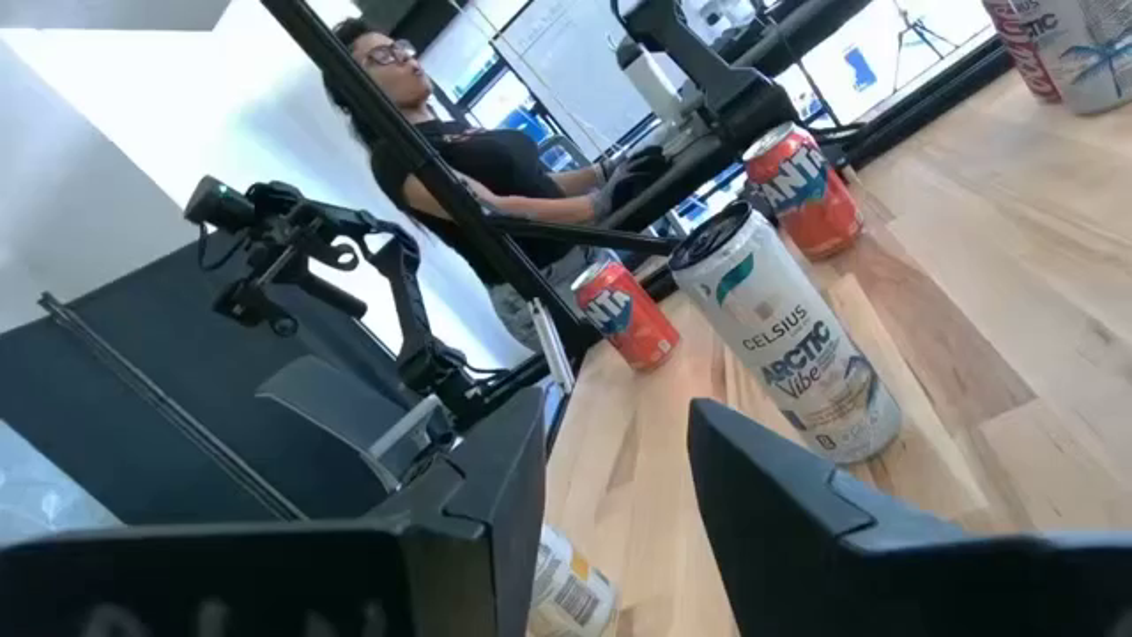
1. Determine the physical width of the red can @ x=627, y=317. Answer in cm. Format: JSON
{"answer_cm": 6.3}
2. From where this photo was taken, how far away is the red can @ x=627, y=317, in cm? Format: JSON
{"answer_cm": 60.7}
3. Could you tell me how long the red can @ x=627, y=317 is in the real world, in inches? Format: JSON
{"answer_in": 4.9}
